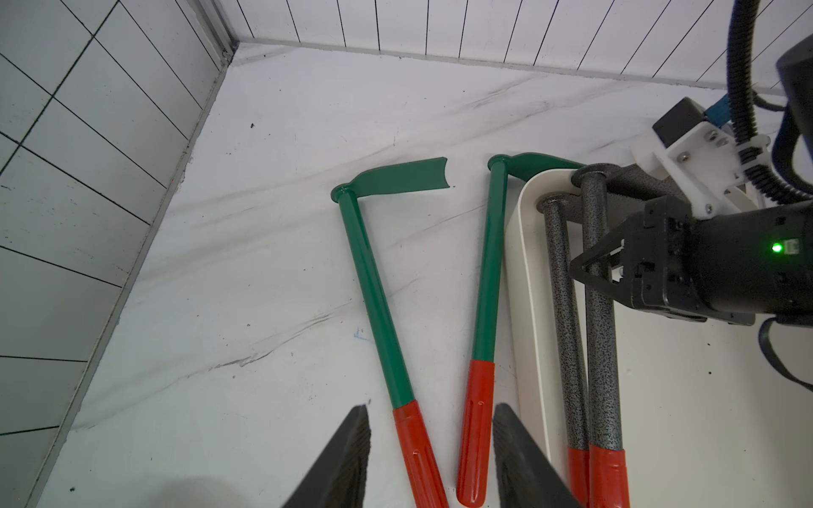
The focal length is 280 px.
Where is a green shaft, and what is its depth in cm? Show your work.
Location: (391, 357)
Edges: (343, 188), (404, 405)
Size in pixels = √((404 - 343)² + (405 - 188)²) = 225 px
True size ≈ 22.3 cm
Distance = focal length · true size / size in pixels = 280 · 22.3 / 225 = 27.8 cm
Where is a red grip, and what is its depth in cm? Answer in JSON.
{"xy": [475, 440], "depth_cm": 24.8}
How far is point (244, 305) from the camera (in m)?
0.295
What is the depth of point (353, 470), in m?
0.076
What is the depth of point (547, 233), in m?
0.302
